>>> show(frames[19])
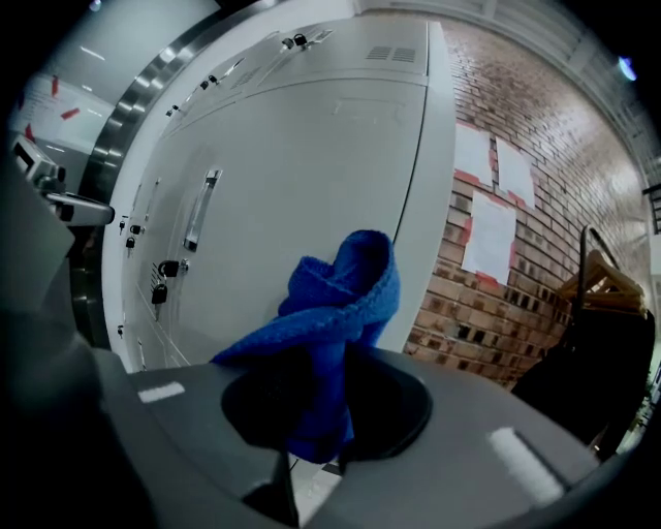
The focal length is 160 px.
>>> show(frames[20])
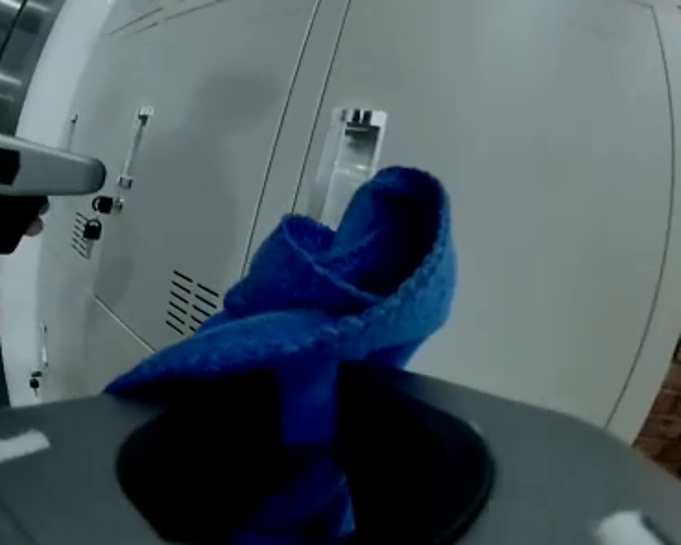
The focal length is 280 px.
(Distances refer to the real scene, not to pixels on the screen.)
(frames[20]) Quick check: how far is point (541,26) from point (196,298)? about 0.365 meters
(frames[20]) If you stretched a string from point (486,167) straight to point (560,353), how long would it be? about 0.127 meters
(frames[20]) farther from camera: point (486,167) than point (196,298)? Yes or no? no
